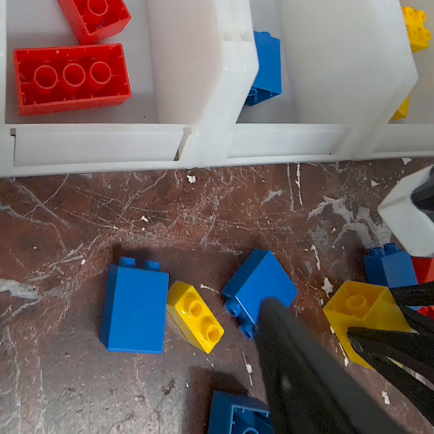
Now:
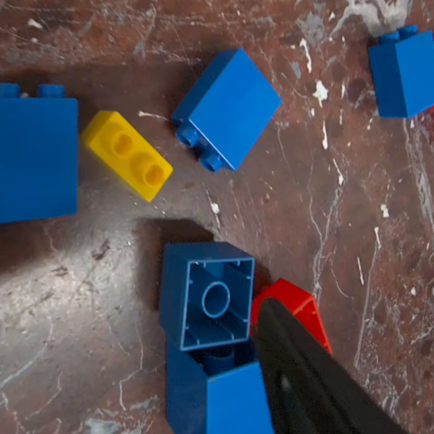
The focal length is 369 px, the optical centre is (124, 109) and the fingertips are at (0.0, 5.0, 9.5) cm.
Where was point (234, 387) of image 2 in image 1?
out of view
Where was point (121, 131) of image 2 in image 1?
[196, 299]
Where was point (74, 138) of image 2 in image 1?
[165, 299]
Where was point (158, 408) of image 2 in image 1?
out of view
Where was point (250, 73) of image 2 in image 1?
[276, 268]
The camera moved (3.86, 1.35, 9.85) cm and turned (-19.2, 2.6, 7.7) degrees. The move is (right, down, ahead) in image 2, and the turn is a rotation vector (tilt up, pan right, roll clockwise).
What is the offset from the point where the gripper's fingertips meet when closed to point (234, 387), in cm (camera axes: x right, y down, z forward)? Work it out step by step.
Same point in image 1: out of view, so can't triangulate
Estimated depth ~ 13.6 cm
Right of the camera ~ 4.1 cm
Down from the camera ~ 9.6 cm
From the fingertips = (right, down, depth) - fingertips = (4.1, 9.6, 13.6) - (0.0, 5.0, 9.5) = (4.1, 4.6, 4.1) cm
Between the fingers? no
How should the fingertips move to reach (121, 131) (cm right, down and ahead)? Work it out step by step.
Same point in image 1: (196, 299)
Lens distortion: small
With the camera's turn undone = (196, 299) rotated by (19.2, -2.6, -7.7) degrees = (187, 152)
Disparity in x = 187 - 121 = 66 px
Pixels from centre = 187 - 124 = 63 px
Depth = (focal length * move right - pixels from centre * move ahead) / disparity = (369 * 3.86 - 63 * 9.85) / 66 = (1424.34 - 620.55) / 66 = 803.79 / 66 = 12.2 cm
Right of the camera = (x - centre x) * depth / focal length = (121 - 124) * 12.2 / 369 = -0.1 cm
Down from the camera = (y - centre y) * depth / focal length = (131 - 109) * 12.2 / 369 = 0.7 cm
From the fingertips = (right, down, depth) - fingertips = (-0.1, 0.7, 12.2) - (0.0, 5.0, 9.5) = (-0.1, -4.3, 2.7) cm
Between the fingers? no
